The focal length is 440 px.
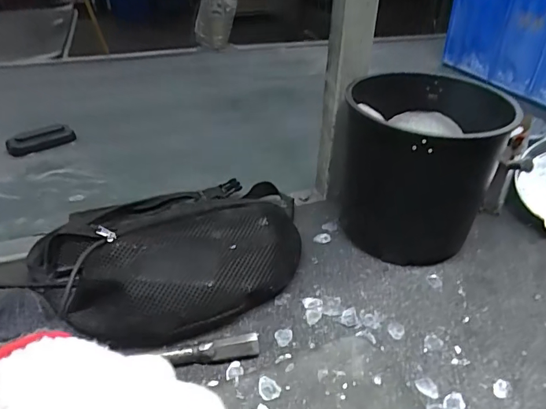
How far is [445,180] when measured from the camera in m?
0.461

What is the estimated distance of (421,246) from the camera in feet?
1.729

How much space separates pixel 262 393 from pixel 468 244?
0.352m

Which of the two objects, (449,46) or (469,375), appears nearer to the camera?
(469,375)

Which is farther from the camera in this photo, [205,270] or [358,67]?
[358,67]

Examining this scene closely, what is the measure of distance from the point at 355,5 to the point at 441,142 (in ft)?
0.624

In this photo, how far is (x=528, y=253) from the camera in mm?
567

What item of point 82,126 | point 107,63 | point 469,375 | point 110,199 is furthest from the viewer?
point 107,63

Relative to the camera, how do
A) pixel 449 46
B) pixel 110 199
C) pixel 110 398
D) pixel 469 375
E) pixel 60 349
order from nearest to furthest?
pixel 110 398
pixel 60 349
pixel 469 375
pixel 110 199
pixel 449 46

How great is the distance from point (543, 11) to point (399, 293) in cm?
86.1

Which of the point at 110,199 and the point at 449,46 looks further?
the point at 449,46

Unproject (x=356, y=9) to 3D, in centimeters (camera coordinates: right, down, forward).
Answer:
(9.4, -22.0, 49.9)

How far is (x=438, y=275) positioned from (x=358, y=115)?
0.210 meters

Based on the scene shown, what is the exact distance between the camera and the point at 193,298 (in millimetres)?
422

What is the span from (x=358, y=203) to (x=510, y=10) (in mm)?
827

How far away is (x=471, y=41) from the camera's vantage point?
1.193 metres

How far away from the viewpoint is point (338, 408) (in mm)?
342

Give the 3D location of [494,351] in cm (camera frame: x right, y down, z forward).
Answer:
(21.5, 14.3, 42.9)

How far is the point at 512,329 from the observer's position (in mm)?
453

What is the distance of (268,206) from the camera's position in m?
0.537

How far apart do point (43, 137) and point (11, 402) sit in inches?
29.61

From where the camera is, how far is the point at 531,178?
24.75 inches

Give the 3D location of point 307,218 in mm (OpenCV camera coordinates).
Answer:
(49, 20, 619)
